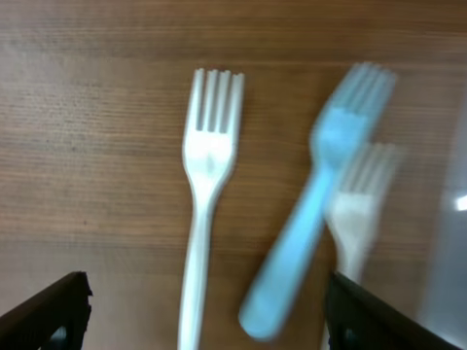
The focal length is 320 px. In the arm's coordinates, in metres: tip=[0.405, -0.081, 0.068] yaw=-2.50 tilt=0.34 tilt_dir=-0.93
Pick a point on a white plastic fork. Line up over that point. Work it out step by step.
White plastic fork: pixel (213, 116)
Going straight down, the gripper lands at: (207, 219)
Gap right in the picture ≈ 0.003 m
Gap up in the picture ≈ 0.055 m
Picture right, in the arm's axes = (cos(yaw), sin(yaw)) = (cos(-2.50), sin(-2.50)) = (-0.801, -0.598)
Picture up, in the arm's axes = (-sin(yaw), cos(yaw)) = (0.598, -0.801)
Move = gap right * picture right + gap up * picture up = 0.003 * (-0.801, -0.598) + 0.055 * (0.598, -0.801) = (0.030, -0.046) m
New position = tip + move = (0.405, -0.081) + (0.030, -0.046) = (0.435, -0.127) m
Distance to move = sqrt(0.030^2 + (-0.046)^2) = 0.055 m
Lined up already (within 0.02 m)? 0.055 >= 0.02, so no
